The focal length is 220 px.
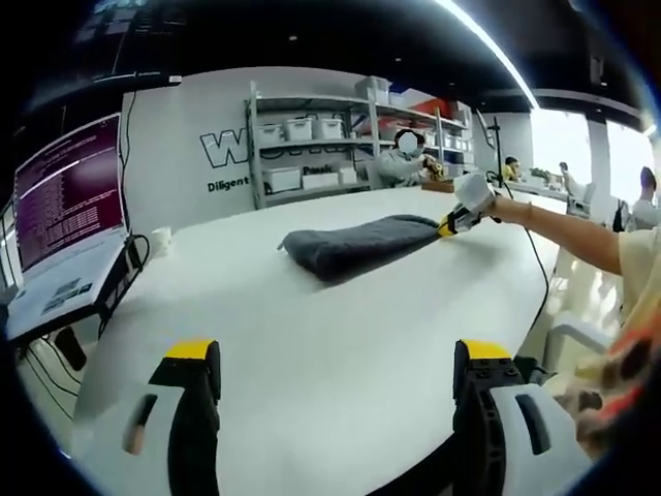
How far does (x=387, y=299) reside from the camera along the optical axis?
0.284 m

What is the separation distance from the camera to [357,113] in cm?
294.4

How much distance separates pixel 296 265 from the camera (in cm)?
40.9

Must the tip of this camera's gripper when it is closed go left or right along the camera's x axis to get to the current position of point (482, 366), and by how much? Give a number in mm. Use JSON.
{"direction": "right", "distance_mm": 68}

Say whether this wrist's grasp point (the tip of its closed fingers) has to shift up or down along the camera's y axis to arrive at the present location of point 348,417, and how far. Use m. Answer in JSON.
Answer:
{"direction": "down", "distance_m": 0.082}

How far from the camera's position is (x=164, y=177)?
188.5cm

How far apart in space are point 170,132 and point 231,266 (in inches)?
101.35

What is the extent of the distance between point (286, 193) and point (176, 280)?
206.2 cm

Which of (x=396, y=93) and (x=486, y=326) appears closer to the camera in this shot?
(x=486, y=326)

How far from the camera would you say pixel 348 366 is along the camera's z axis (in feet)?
0.609

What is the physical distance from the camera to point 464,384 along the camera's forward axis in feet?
0.220

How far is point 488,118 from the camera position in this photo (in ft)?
13.313

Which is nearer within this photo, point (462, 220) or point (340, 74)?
point (462, 220)

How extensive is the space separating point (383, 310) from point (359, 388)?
117 millimetres

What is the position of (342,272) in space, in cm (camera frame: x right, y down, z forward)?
(1.2, 3.9, 35.4)

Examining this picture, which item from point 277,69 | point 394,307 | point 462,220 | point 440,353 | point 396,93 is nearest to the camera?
point 440,353

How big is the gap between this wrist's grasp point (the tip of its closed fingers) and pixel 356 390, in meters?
0.082

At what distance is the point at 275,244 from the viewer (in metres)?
0.541

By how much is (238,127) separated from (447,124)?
3.722 metres

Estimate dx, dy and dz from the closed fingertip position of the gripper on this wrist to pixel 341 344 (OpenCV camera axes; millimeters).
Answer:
(9, 51, 91)

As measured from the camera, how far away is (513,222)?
319 mm

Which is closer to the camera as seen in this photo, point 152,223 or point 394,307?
point 394,307

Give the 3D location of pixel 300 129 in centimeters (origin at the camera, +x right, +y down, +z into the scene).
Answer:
(-36.6, -124.4, 204.9)

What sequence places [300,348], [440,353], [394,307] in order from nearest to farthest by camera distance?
[440,353], [300,348], [394,307]

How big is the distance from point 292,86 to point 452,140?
3018mm

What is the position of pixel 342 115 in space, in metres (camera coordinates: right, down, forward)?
(0.113, -1.979, 2.842)

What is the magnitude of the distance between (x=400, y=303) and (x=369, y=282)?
0.069 m
